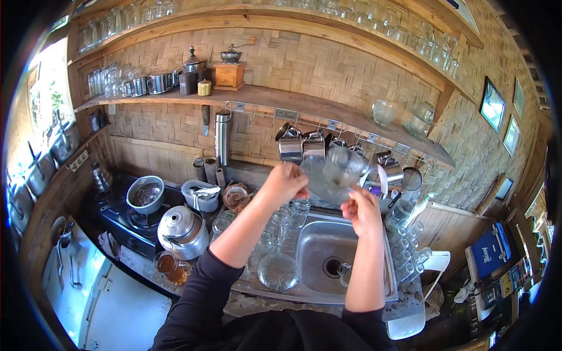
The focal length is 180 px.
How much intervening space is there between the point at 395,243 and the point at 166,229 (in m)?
0.928

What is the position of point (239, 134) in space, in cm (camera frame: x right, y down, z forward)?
(-19.1, -19.7, 74.6)

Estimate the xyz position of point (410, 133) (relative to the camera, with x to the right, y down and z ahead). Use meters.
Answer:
(0.490, -0.180, 0.551)

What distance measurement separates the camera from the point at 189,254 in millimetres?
488

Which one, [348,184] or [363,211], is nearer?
[363,211]

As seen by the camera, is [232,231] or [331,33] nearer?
[232,231]

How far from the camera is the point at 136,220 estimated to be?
1.951 feet

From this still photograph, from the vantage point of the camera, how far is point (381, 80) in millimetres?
546

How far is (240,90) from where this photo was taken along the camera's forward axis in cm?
54.6

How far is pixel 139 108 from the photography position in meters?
0.674

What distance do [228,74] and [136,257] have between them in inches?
33.24

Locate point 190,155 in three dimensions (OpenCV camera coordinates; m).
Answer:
(-0.455, -0.123, 0.788)

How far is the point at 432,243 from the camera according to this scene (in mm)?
915

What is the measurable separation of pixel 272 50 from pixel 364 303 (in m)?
0.806

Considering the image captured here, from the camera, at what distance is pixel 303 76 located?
58.6 cm

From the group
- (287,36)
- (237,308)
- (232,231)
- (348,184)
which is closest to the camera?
(232,231)

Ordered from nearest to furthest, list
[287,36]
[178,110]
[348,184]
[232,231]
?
1. [232,231]
2. [348,184]
3. [287,36]
4. [178,110]

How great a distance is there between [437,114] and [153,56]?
4.417 ft

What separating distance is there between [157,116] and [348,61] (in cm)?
91.1

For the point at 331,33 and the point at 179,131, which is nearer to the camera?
the point at 331,33

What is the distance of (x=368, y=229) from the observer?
1.009 feet

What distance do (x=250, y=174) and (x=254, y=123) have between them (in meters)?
0.213

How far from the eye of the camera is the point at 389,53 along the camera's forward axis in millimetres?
460
